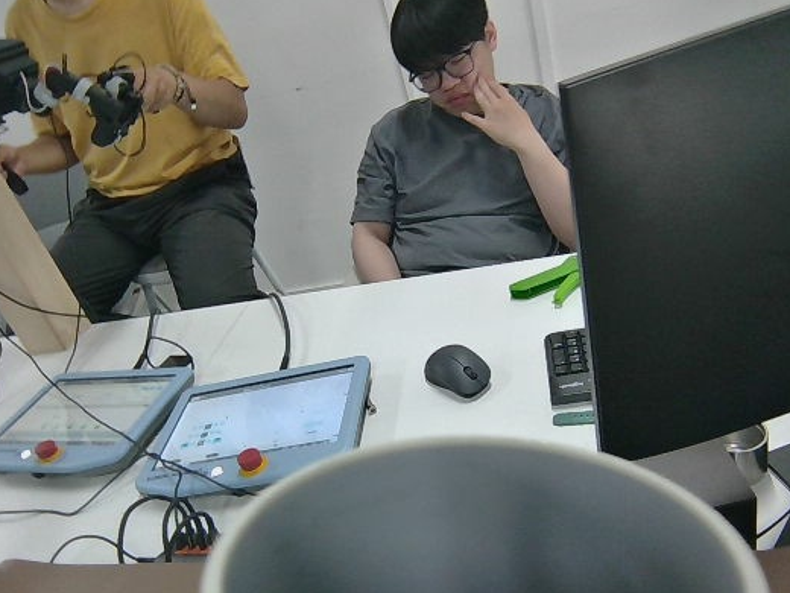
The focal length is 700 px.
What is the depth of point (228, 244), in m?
1.59
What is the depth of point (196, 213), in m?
1.61
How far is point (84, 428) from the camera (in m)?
1.06
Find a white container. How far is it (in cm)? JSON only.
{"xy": [485, 580], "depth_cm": 14.7}
